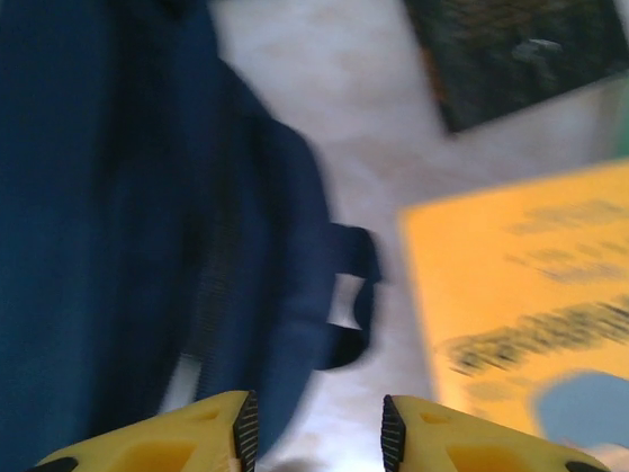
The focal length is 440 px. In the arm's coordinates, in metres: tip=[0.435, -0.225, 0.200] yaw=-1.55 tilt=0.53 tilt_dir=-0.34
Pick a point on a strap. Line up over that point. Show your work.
Strap: at (359, 260)
Where the gripper would land: (275, 345)
Error right in the picture ≈ 0.043 m
Error up in the picture ≈ 0.036 m
Picture right, in the arm's axes = (cos(yaw), sin(yaw)) = (cos(-1.55), sin(-1.55)) = (0.021, -1.000)
Picture up, in the arm's axes = (-sin(yaw), cos(yaw)) = (1.000, 0.021)
Move = error right · picture right + error up · picture up = 0.043 · (0.021, -1.000) + 0.036 · (1.000, 0.021) = (0.037, -0.042) m
Goal = tip + move = (0.435, -0.225) + (0.037, -0.042) = (0.472, -0.267) m
Distance to move = √(0.037² + (-0.042)²) = 0.056 m
Lined up already (within 0.02 m)? 0.056 ≥ 0.02, so no
